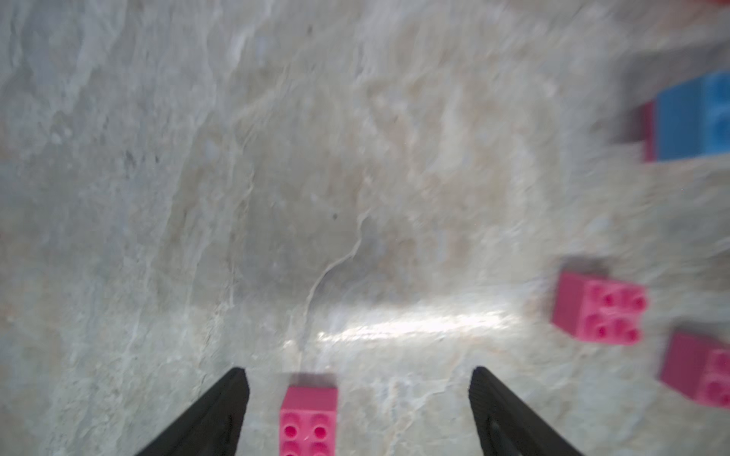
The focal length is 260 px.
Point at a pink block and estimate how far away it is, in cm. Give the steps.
Location: (308, 415)
Edges: (280, 420), (336, 423)
Size in the image = √((336 − 280)² + (423 − 420)²) = 56 px
True size ≈ 3.1 cm
Distance = focal length × true size / size in the image = 260 × 3.1 / 56 = 14.4 cm
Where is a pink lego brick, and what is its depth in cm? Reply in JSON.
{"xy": [647, 111], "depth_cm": 14.2}
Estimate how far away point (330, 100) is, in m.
0.142
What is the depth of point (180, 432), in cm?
6.4
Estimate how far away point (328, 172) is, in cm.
14.6
